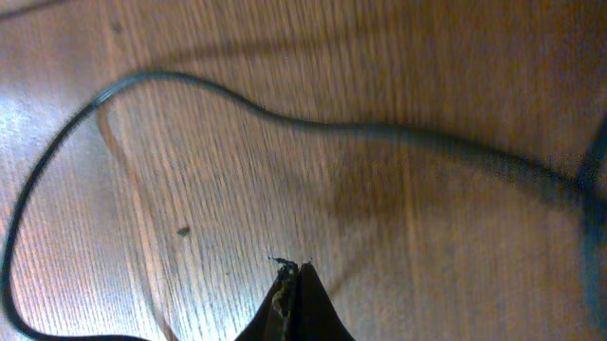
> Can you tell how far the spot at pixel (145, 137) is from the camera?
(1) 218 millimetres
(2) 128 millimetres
(2) 128 millimetres
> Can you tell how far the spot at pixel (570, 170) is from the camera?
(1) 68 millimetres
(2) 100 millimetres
(2) 100 millimetres
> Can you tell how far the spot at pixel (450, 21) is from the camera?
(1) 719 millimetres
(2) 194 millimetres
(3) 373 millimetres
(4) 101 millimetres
(4) 101 millimetres
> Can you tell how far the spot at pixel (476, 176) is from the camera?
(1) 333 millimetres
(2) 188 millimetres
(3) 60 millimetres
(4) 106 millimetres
(4) 106 millimetres
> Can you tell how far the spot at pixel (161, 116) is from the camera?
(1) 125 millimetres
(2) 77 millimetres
(1) 125 millimetres
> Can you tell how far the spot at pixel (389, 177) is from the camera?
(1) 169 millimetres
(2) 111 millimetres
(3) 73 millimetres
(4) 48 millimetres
(2) 111 millimetres
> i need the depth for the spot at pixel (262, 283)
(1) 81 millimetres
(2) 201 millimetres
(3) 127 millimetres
(3) 127 millimetres
